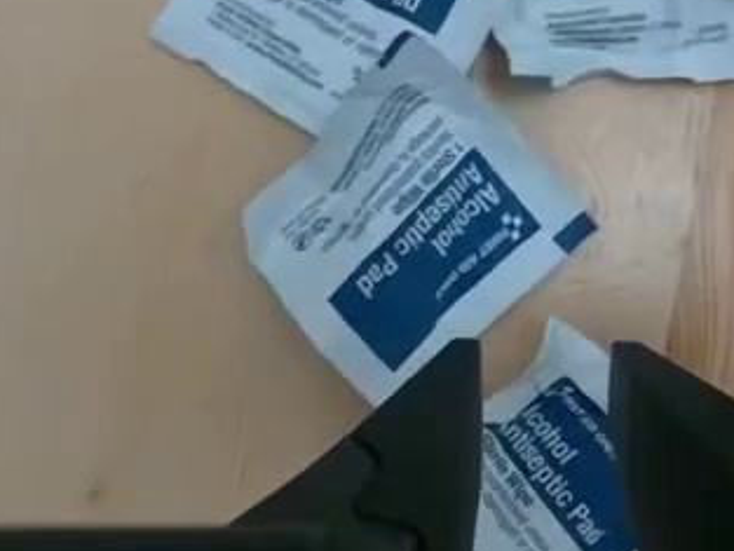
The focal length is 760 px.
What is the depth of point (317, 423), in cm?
13.2
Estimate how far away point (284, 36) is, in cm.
13.3
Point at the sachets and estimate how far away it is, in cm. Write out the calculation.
Position in the image: (416, 237)
Opposite edges: (295, 322), (511, 123)
Size in the image = sqrt((511 - 295)**2 + (322 - 123)**2) = 294 px
Physical size ~ 5.1 cm
Distance = focal length * physical size / size in the image = 760 * 5.1 / 294 = 13.2 cm
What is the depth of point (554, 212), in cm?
13.3
